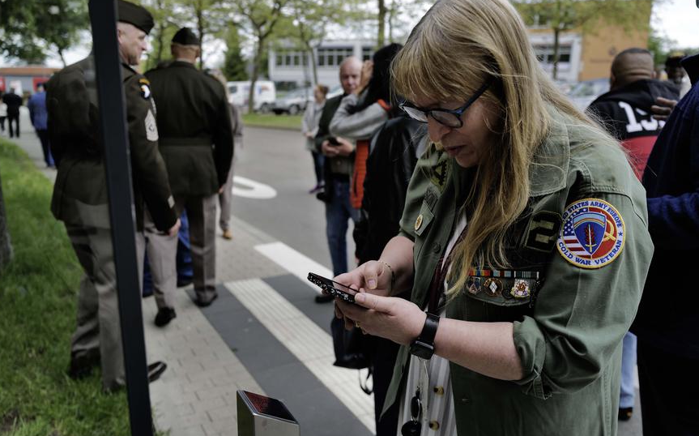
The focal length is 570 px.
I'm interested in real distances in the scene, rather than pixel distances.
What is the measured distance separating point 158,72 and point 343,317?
11.8ft

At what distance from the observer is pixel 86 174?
2.62m

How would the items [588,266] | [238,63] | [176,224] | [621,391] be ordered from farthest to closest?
[238,63]
[176,224]
[621,391]
[588,266]

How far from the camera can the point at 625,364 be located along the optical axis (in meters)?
3.17

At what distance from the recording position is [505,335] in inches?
44.0

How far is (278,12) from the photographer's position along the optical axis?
2633cm

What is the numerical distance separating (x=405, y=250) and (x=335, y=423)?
174cm

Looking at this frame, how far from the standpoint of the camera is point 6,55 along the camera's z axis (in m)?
4.10

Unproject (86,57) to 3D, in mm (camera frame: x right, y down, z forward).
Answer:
(-958, -582, 2061)

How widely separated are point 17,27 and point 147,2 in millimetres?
18403

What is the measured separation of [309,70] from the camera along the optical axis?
5678 centimetres

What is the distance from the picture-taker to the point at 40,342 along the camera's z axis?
3534 millimetres

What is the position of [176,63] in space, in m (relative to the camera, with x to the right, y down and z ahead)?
(-1.32, -1.18, 4.33)

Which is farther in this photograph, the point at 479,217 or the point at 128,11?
the point at 128,11

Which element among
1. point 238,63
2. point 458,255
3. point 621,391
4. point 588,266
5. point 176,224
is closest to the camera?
point 588,266

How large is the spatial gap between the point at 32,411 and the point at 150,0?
68.8 feet

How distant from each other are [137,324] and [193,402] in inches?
72.1

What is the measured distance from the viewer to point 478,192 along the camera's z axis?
4.31ft

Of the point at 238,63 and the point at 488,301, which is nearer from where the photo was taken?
the point at 488,301

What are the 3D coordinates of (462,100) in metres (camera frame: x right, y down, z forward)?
(0.23, -0.24, 1.16)

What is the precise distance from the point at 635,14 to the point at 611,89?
1897 cm

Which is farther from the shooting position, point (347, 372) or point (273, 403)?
point (347, 372)

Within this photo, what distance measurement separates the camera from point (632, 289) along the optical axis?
1093 mm
